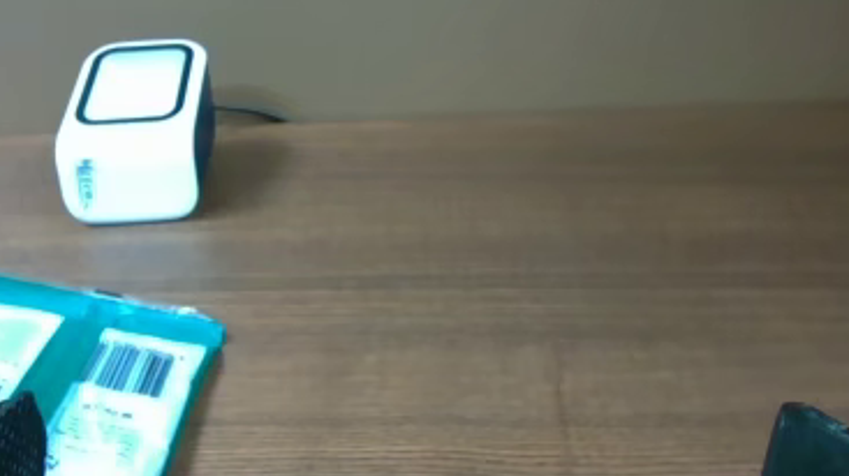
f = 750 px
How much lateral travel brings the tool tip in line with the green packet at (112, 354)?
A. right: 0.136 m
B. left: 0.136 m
B
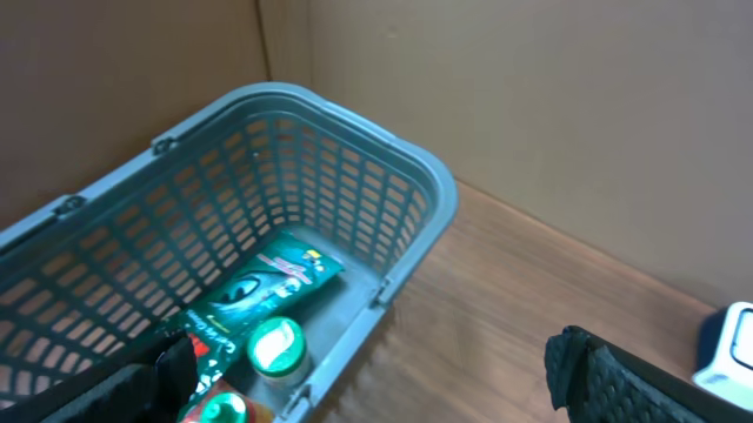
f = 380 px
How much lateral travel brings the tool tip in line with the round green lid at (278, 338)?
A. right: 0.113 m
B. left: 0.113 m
B
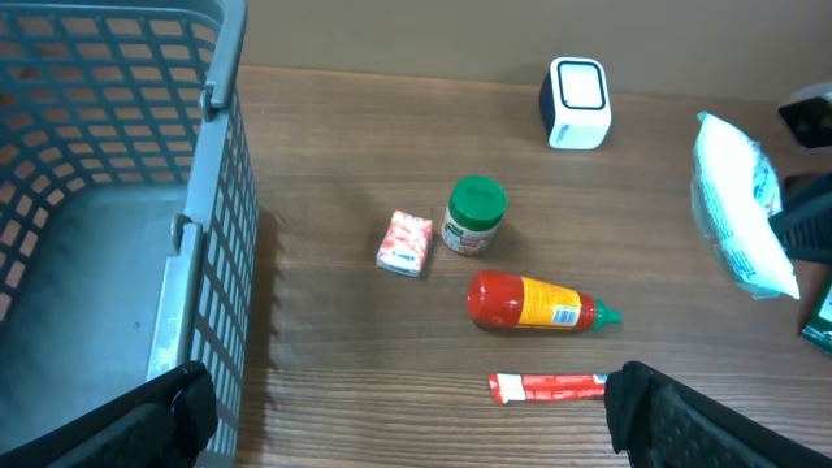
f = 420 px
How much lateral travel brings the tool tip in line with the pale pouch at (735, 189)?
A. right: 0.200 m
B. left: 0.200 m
A
